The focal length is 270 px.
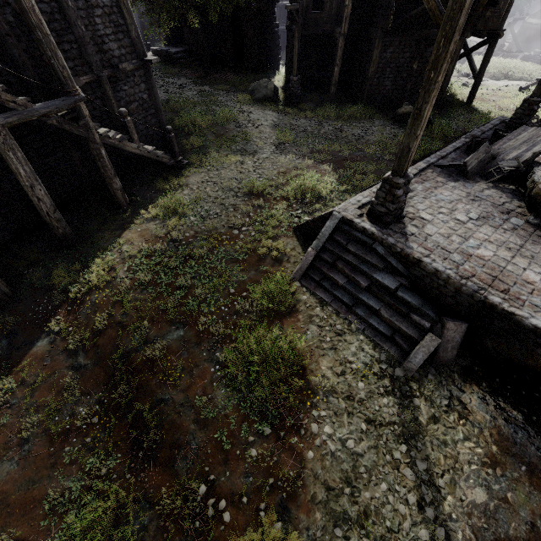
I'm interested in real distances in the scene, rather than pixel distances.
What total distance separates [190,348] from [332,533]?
4.37 m

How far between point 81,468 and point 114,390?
1.48 m

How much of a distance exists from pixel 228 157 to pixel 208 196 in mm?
3406

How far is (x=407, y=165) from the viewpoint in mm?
6500

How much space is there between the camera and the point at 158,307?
24.3 ft

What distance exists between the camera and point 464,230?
720 cm

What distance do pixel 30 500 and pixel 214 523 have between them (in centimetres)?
354

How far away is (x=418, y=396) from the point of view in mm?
5789

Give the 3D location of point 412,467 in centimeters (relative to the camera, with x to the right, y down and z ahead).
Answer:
(259, 361, 494)

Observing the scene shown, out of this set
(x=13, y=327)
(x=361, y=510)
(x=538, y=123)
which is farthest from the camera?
(x=538, y=123)

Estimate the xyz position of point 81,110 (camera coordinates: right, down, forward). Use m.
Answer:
(-5.71, -4.84, 8.18)

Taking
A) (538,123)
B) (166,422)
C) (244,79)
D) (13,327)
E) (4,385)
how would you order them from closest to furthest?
(166,422)
(4,385)
(13,327)
(538,123)
(244,79)

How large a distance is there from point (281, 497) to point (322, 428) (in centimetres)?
135

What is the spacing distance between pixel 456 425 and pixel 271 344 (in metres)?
4.02

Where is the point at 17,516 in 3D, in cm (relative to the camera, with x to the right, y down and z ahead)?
(-455, 441, 486)

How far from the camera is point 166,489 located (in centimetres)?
513

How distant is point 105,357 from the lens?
21.9 ft

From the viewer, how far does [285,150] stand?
14.2 m

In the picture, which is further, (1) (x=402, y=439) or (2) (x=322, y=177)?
(2) (x=322, y=177)

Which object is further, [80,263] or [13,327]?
[80,263]

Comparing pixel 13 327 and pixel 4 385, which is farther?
pixel 13 327

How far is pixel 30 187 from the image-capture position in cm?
755

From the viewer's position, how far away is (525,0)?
159ft
